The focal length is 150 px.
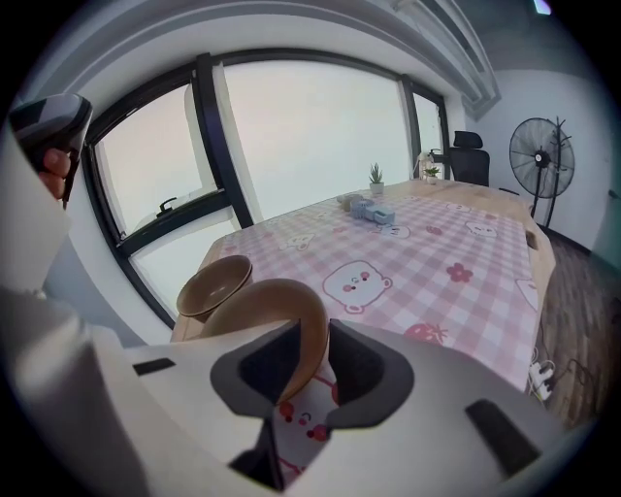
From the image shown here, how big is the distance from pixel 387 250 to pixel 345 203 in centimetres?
28.6

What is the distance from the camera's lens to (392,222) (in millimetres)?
331

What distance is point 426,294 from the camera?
0.139 metres

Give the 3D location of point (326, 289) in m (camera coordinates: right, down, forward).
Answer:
(0.017, 0.055, 0.192)

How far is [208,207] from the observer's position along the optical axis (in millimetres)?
717

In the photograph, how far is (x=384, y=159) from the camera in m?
1.141

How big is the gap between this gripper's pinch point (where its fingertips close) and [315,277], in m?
0.112

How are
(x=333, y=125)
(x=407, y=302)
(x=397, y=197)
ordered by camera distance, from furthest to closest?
(x=333, y=125) → (x=397, y=197) → (x=407, y=302)

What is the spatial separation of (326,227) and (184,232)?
89.4cm

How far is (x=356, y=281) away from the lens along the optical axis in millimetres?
190

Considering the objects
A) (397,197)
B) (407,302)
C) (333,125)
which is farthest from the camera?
(333,125)

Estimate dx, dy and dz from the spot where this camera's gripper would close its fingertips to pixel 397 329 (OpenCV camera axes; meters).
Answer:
(0.087, 0.025, 0.013)

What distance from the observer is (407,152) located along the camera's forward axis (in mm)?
1219

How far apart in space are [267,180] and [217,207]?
0.342 metres

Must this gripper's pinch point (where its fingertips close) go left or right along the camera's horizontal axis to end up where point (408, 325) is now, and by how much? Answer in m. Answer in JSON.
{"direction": "right", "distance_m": 0.098}

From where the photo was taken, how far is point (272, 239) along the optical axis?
0.397 metres

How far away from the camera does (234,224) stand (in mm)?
839

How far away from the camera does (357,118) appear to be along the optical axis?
902 mm

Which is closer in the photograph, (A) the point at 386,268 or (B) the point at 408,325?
(B) the point at 408,325

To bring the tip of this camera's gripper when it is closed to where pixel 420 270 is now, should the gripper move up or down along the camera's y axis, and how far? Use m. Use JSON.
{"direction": "up", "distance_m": 0.024}

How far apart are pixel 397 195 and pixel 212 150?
0.943m

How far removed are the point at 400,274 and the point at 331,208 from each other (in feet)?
1.364

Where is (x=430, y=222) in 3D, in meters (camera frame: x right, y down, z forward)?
(0.276, -0.062, 0.292)

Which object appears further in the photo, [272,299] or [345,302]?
[345,302]

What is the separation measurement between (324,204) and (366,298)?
1.751ft

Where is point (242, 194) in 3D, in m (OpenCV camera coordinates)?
(-0.398, -0.299, 0.735)

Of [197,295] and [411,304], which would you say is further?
[197,295]
